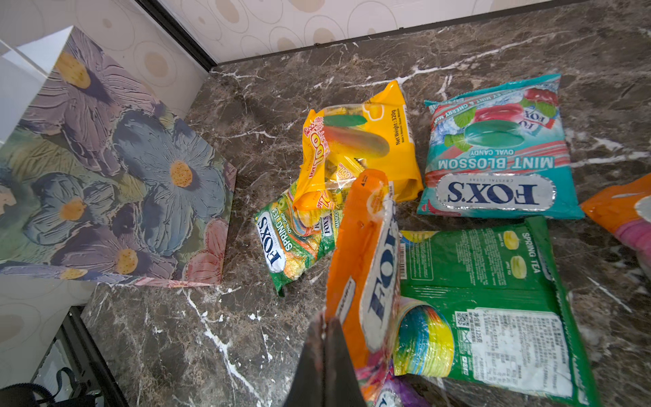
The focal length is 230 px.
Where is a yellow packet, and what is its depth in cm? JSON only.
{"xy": [356, 137], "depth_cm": 26.6}
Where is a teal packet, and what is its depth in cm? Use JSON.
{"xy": [498, 171], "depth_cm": 22.7}
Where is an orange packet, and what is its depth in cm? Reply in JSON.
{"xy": [362, 294], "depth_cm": 11.2}
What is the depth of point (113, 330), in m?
0.470
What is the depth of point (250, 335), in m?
0.321
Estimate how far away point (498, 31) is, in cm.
31.3
